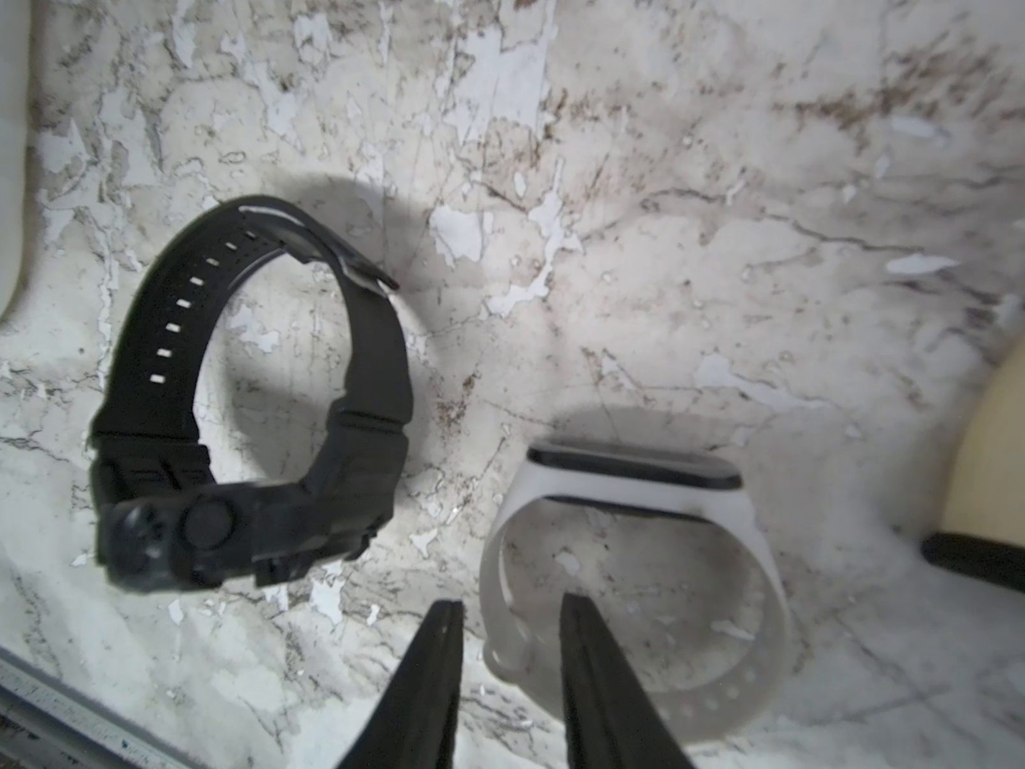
measured depth of the watch seen at (x=186, y=530)	0.08 metres
the watch seen at (x=186, y=530) measured width	0.08 metres
